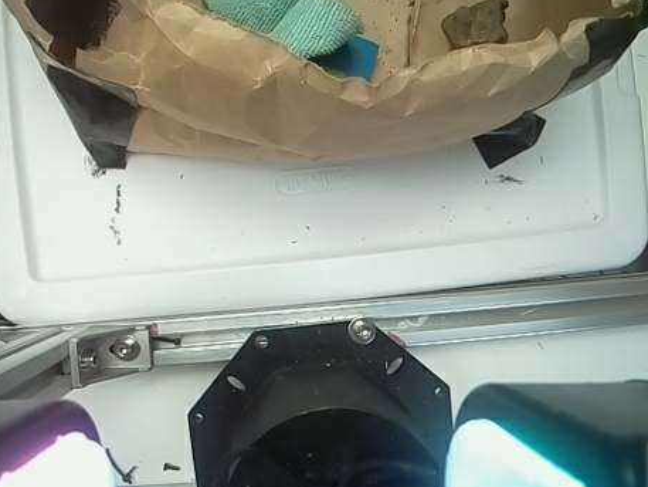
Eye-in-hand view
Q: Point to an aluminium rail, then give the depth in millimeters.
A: (515, 310), 301 mm
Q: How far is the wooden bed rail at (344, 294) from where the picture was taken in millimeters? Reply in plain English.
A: This image doesn't seem to have a wooden bed rail in it.
